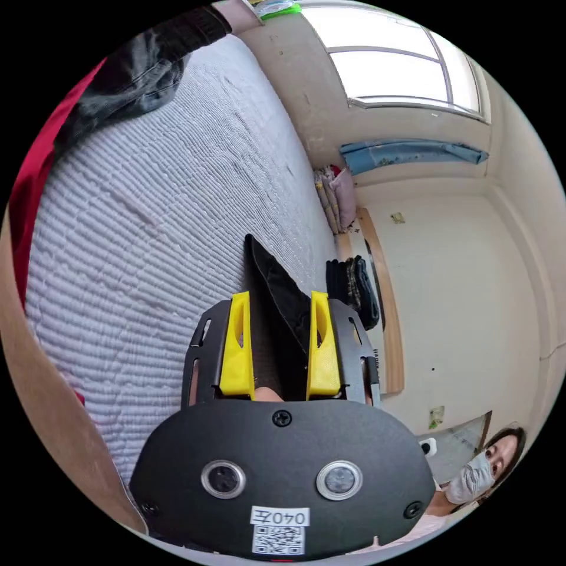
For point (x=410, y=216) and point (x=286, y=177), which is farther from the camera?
Point (x=410, y=216)
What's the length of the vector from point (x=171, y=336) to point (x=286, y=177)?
Approximately 76.1 centimeters
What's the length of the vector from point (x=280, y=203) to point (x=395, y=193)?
Approximately 236.0 centimeters
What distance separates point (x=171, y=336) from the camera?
Approximately 14.3 centimeters
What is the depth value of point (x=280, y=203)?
Approximately 53.4 centimeters
